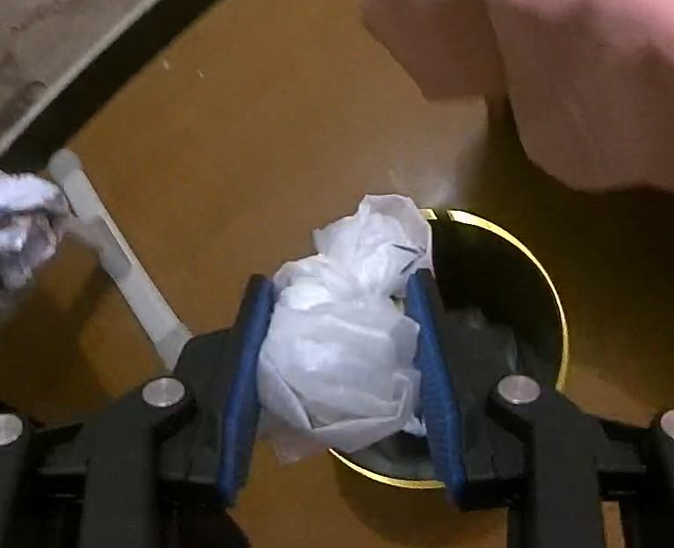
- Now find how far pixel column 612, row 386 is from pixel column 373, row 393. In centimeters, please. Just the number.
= 63.4
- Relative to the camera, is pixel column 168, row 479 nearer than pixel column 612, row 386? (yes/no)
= Yes.
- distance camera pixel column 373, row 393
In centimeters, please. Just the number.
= 10.7
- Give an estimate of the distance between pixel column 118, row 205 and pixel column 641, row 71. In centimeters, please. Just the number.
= 83.2
